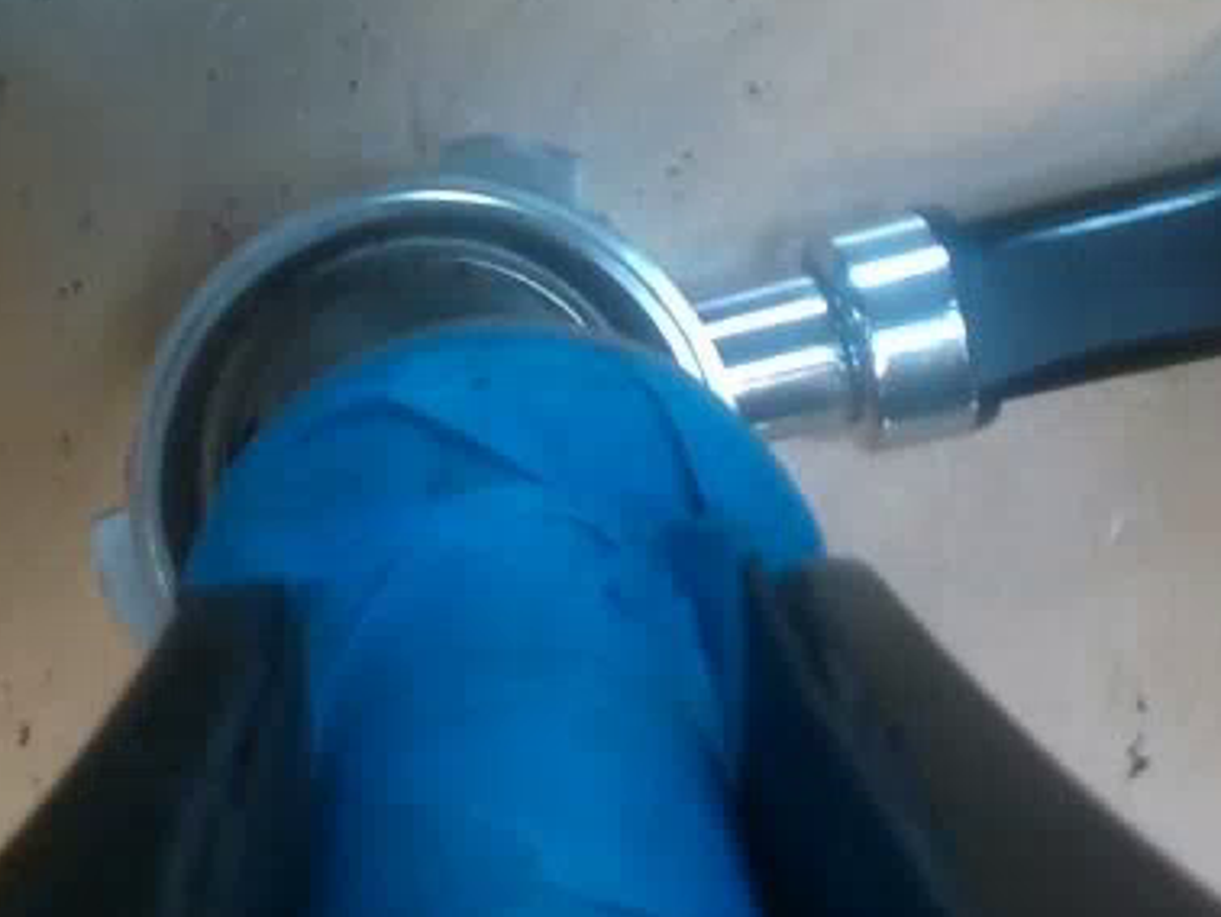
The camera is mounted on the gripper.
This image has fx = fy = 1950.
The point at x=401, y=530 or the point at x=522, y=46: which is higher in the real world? the point at x=401, y=530
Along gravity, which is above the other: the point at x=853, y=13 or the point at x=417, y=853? the point at x=417, y=853
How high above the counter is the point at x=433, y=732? 12.2 centimetres
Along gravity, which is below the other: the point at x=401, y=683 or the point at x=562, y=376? the point at x=562, y=376
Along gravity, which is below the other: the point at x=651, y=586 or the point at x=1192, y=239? the point at x=1192, y=239
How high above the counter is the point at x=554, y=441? 9.3 centimetres
